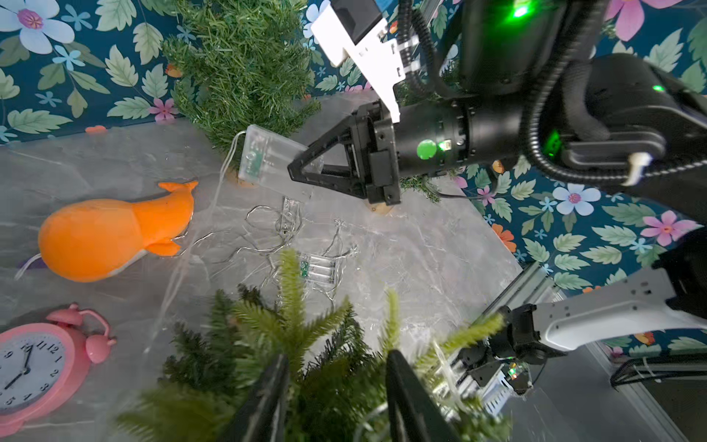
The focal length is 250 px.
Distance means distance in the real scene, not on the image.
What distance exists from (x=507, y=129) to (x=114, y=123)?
697mm

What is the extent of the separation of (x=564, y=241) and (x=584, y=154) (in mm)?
684

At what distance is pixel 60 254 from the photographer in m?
0.323

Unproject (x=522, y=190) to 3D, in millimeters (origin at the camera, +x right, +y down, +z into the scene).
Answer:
(519, -86, 706)

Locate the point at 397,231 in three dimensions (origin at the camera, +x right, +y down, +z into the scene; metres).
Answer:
(0.139, 0.022, 0.622)

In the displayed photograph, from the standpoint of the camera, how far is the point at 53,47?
38.5 cm

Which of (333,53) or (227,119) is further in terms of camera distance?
(227,119)

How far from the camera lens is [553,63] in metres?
0.147

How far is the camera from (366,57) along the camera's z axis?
17.5 cm

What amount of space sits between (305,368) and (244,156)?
1.102ft

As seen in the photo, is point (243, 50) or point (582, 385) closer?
point (243, 50)

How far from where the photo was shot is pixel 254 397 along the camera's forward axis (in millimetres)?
61

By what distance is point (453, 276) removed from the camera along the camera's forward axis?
24.24 inches

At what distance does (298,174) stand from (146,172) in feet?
1.435

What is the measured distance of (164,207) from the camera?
1.355ft

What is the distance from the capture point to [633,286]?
0.306 meters

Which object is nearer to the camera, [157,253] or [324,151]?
[324,151]

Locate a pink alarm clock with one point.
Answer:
[34, 364]
